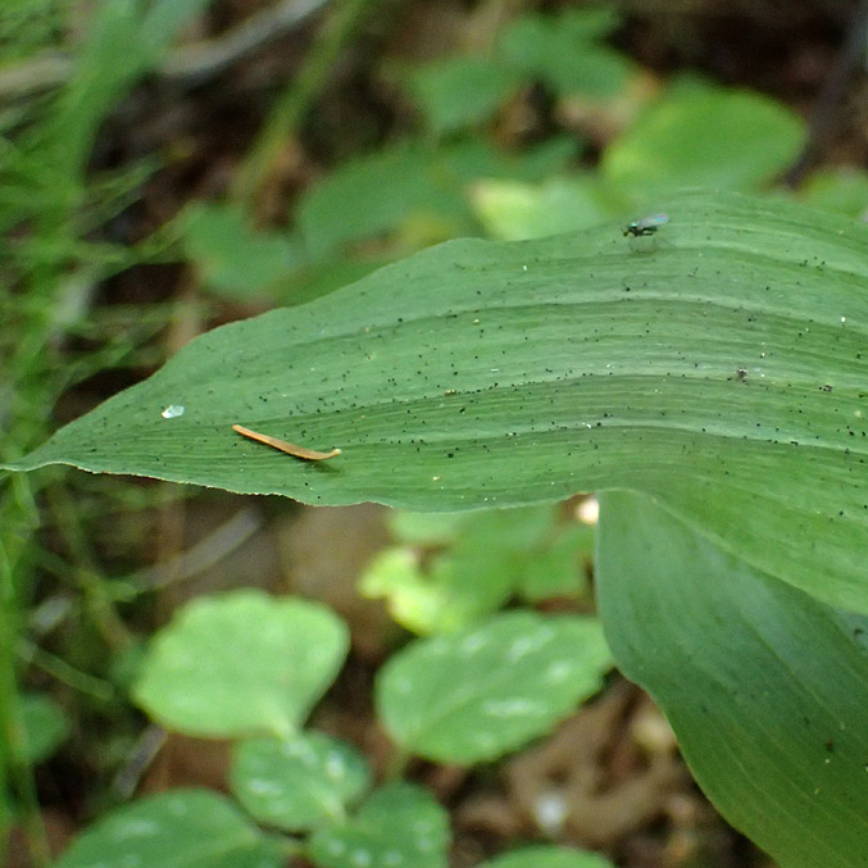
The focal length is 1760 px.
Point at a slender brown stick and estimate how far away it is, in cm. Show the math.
Location: (286, 445)
Edge pixels: (231, 427), (333, 457)
Span in pixels = sqrt((333 - 231)^2 + (457 - 427)^2) = 106 px
True span: about 1.0 cm
Depth = focal length * true span / span in pixels = 1760 * 1.0 / 106 = 16.6 cm
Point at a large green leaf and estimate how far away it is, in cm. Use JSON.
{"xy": [708, 416], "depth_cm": 17.0}
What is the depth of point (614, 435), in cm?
16.8
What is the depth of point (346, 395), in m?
0.172
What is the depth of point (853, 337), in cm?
17.7
